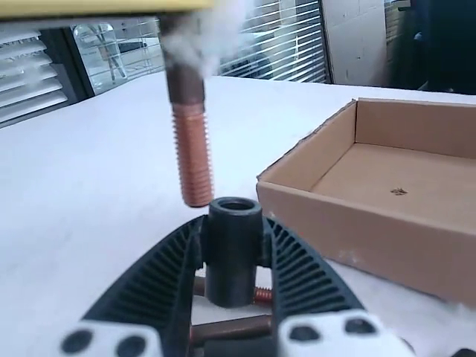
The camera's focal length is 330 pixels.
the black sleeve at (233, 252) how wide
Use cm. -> I'd say 2 cm.
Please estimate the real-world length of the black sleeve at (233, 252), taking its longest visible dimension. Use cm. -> I'd say 4 cm.
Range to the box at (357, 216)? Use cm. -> Its depth is about 17 cm.
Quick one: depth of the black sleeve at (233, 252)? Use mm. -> Maybe 115 mm.
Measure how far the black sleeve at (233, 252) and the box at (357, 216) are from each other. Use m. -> I get 0.08 m.
